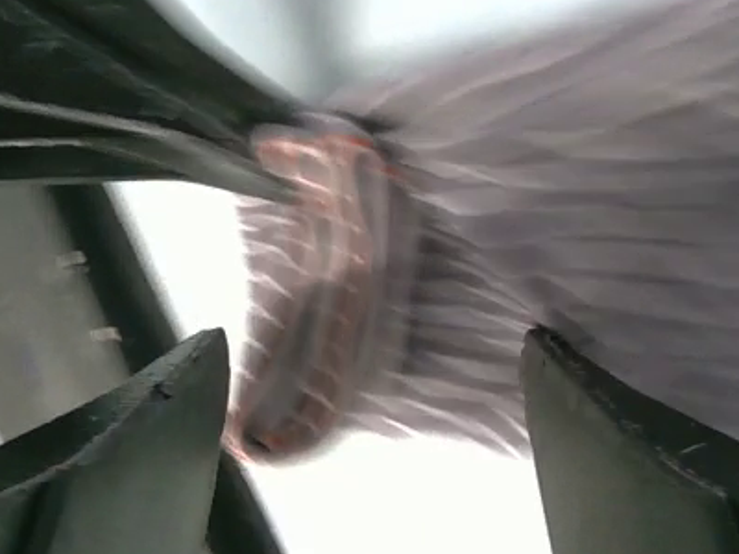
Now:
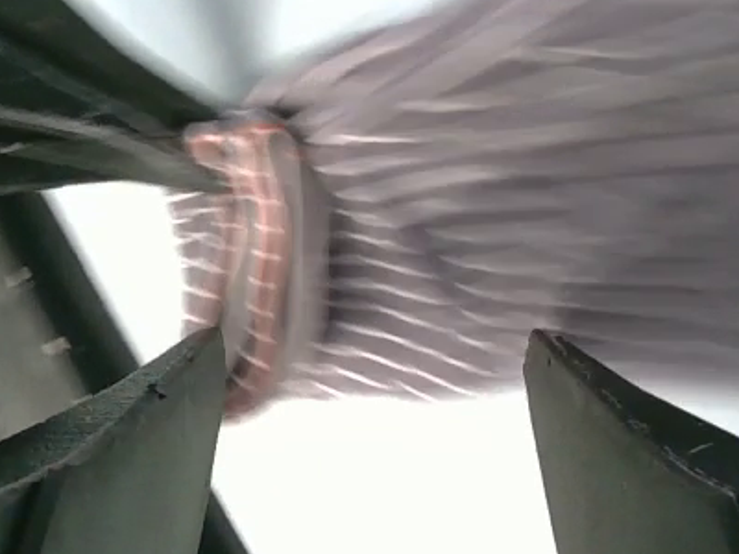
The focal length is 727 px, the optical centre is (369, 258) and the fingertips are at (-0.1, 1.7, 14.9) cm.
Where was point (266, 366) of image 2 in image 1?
[329, 403]
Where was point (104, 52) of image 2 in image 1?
[171, 41]
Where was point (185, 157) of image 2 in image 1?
[251, 164]
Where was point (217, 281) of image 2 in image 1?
[280, 302]
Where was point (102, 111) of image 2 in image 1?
[162, 112]
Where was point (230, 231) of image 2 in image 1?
[300, 249]
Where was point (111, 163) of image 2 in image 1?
[170, 163]
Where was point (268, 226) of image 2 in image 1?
[345, 249]
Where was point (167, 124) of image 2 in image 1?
[233, 127]
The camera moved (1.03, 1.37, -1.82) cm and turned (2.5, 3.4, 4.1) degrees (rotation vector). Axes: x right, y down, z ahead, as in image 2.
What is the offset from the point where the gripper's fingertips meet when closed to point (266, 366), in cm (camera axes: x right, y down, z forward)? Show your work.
Same point in image 1: (329, 403)
Lens distortion: small
Corrected for the turn = (329, 403) rotated by (-2.5, -3.4, -4.1) degrees = (297, 441)
Parallax in y = 441 − 366 = 75 px
Pixels from centre = 441 − 258 = 183 px
Depth = (focal length × move down − pixels from centre × move ahead) ÷ parallax = (727 × 1.37 − 183 × (-1.82)) ÷ 75 = (995.99 − (-333.06)) ÷ 75 = 1329.05 ÷ 75 = 17.7 cm
Right of the camera = (x − centre x) × depth ÷ focal length = (266 − 369) × 17.7 ÷ 727 = -2.5 cm
Down from the camera = (y − centre y) × depth ÷ focal length = (366 − 258) × 17.7 ÷ 727 = 2.6 cm
Offset = (right, down, depth) − fingertips = (-2.5, 2.6, 17.7) − (-0.1, 1.7, 14.9) = (-2.4, 0.9, 2.8) cm
Would closing now pinch that exact spot? no
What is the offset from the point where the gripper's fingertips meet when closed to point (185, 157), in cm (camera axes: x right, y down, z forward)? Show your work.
Same point in image 1: (251, 164)
Lens distortion: small
Corrected for the turn = (251, 164) rotated by (-2.5, -3.4, -4.1) degrees = (202, 205)
Parallax in y = 205 − 157 = 48 px
Pixels from centre = 205 − 258 = -53 px
Depth = (focal length × move down − pixels from centre × move ahead) ÷ parallax = (727 × 1.37 − (-53) × (-1.82)) ÷ 48 = (995.99 − 96.46) ÷ 48 = 899.53 ÷ 48 = 18.7 cm
Right of the camera = (x − centre x) × depth ÷ focal length = (185 − 369) × 18.7 ÷ 727 = -4.7 cm
Down from the camera = (y − centre y) × depth ÷ focal length = (157 − 258) × 18.7 ÷ 727 = -2.6 cm
Offset = (right, down, depth) − fingertips = (-4.7, -2.6, 18.7) − (-0.1, 1.7, 14.9) = (-4.6, -4.3, 3.8) cm
Would closing now pinch that exact spot? no
